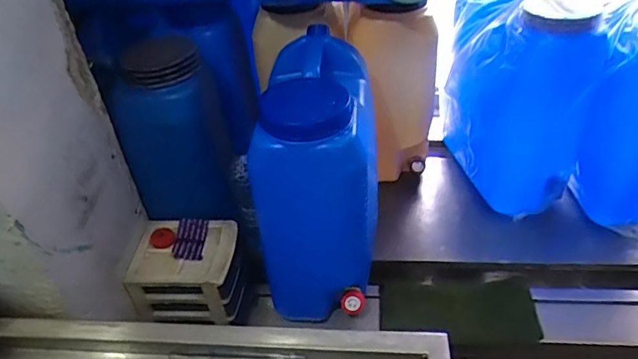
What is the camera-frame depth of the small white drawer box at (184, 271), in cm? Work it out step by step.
Edges: (124, 281), (246, 281)
Real size parallel to the image plane ≈ 21.3 cm
Size in the image = 246 - 124 = 122 px
Focal length ≈ 510 px
Distance = focal length × real size / size in the image = 510 × 21.3 / 122 = 89.0 cm
